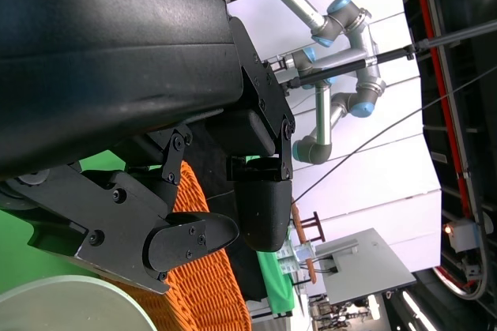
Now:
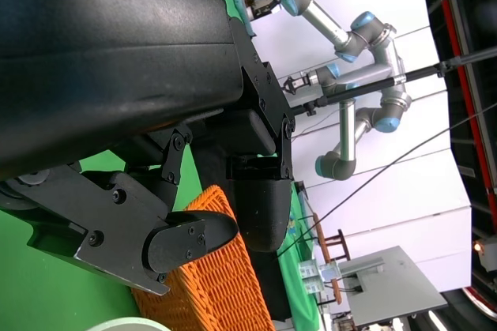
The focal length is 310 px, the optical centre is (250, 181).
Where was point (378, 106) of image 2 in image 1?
[354, 91]
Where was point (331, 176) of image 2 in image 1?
[308, 160]
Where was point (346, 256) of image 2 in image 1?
[321, 237]
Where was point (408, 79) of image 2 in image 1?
[379, 61]
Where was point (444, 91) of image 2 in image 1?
[417, 77]
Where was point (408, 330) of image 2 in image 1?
[384, 310]
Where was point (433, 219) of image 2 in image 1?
[405, 202]
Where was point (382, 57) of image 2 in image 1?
[357, 42]
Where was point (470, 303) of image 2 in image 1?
[440, 283]
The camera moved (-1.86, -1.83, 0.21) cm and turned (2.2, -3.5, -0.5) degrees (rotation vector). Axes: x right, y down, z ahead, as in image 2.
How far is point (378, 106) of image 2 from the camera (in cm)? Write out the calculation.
Match in image 1: (354, 91)
Lens distortion: small
Without the rotation = (354, 91) rotated by (-2.2, 3.5, 0.5) degrees = (375, 103)
Shift in x = 375 − 378 = -3 px, too small to triangulate
Estimated depth ≈ 175.1 cm
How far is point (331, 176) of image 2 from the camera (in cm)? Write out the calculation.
Match in image 1: (308, 160)
Lens distortion: small
Without the rotation = (308, 160) rotated by (-2.2, 3.5, 0.5) degrees = (328, 172)
Shift in y = 172 − 176 = -4 px, too small to triangulate
Estimated depth ≈ 156.0 cm
